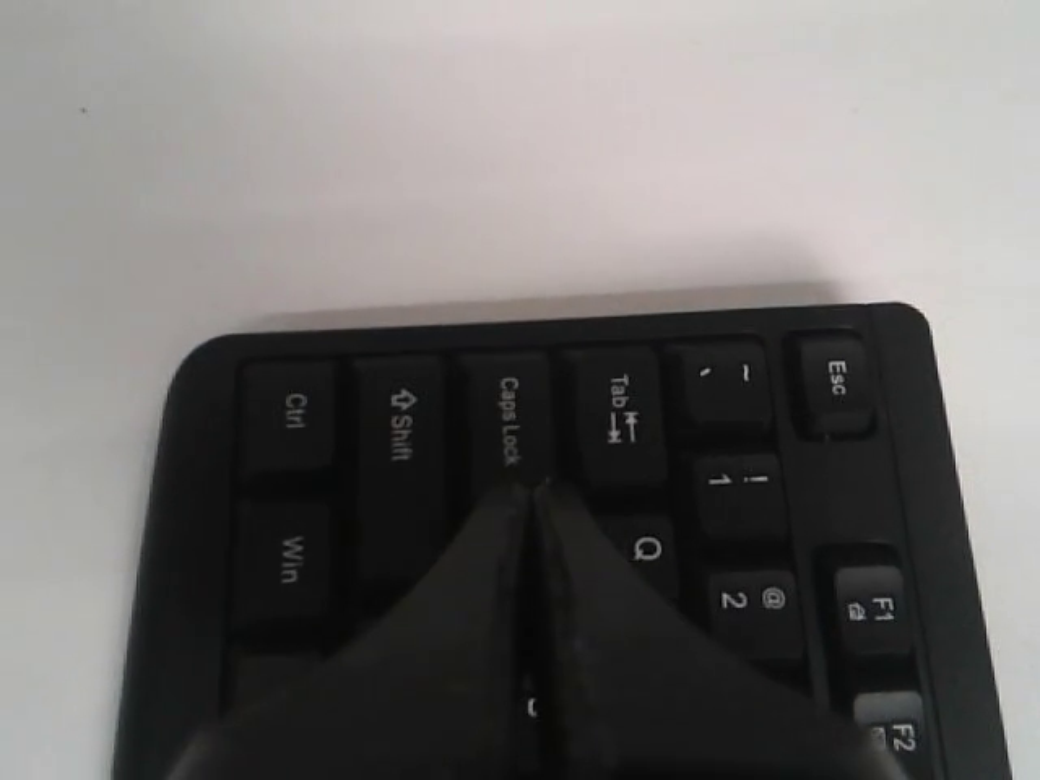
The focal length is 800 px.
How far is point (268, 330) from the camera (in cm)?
15.8
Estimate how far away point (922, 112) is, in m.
0.17
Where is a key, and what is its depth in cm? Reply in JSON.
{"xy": [286, 397], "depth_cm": 13.8}
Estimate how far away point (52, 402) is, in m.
0.15
